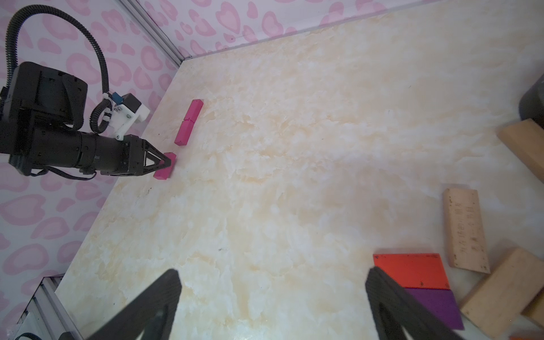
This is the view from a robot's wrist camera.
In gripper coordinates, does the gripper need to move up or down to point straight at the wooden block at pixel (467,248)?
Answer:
The gripper should go down.
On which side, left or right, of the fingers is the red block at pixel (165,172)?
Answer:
Left for the red block at pixel (165,172).
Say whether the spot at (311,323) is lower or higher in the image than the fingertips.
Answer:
In the image, the spot at (311,323) appears lower than the fingertips.
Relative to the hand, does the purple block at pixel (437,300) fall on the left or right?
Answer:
I'd say right.
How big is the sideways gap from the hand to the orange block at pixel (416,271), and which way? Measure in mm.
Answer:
Approximately 149mm right.
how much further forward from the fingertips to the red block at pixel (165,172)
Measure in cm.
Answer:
The red block at pixel (165,172): 31.9cm.
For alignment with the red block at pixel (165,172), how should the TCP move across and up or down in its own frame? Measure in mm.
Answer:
You'd move 239mm left and 110mm down.
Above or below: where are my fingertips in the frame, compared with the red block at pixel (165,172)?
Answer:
The fingertips appear below the red block at pixel (165,172) in the frame.
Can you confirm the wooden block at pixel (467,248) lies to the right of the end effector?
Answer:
yes
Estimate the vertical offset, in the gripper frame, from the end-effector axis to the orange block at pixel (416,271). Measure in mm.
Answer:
It's 85mm down in the gripper's frame.
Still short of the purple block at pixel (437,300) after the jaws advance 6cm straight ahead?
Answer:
no
